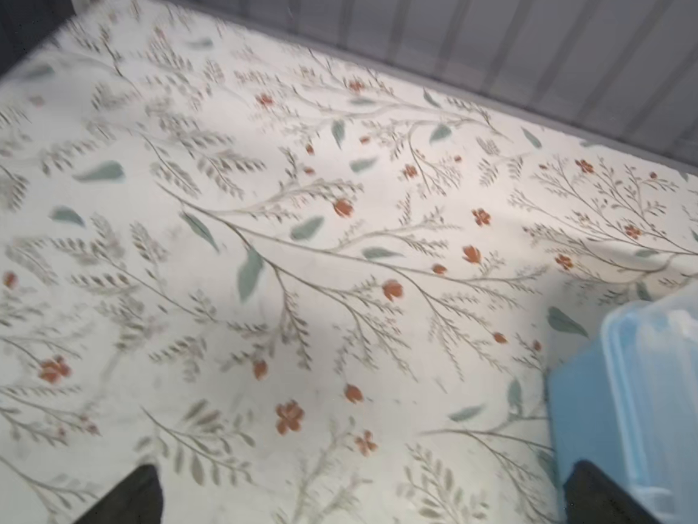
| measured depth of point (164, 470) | 213 mm. |
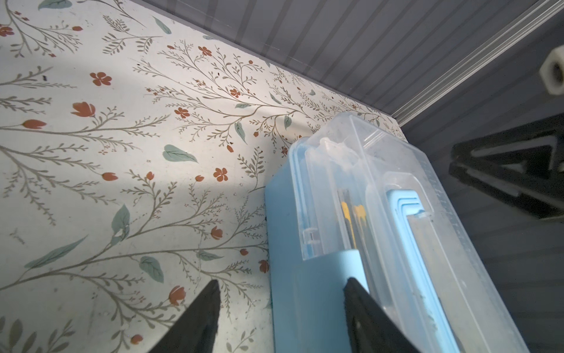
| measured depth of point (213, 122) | 244 mm. |
